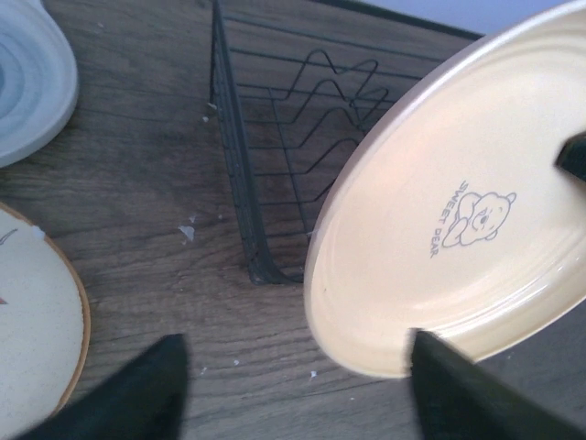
Question: From the tips of the fingers, how far forward along the approach axis is the bear drawing at [481, 214]?
Answer: 0.090 m.

Question: From the tips of the fingers, how far forward along the approach axis is the plate at [450, 231]?
Answer: 0.086 m.

Question: Which way, and how far, should the hand shift sideways to be centered on the bear drawing at [481, 214]?
Answer: Right by 0.090 m.

Question: How far sideways must you move the gripper to be aligned with the plate at [450, 231]?
Answer: Right by 0.075 m.

